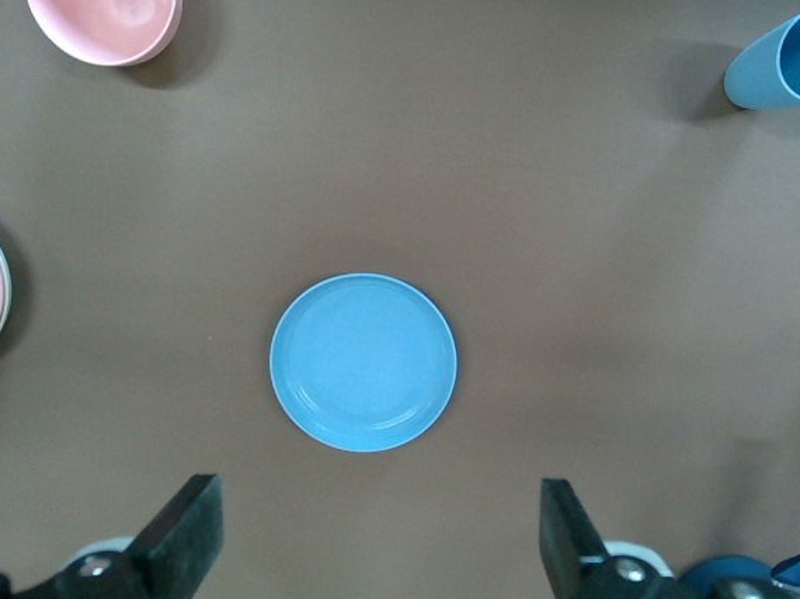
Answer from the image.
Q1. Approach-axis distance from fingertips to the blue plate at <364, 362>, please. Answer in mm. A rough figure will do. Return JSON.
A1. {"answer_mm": 431}

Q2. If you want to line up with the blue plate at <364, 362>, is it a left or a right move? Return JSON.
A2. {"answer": "left"}

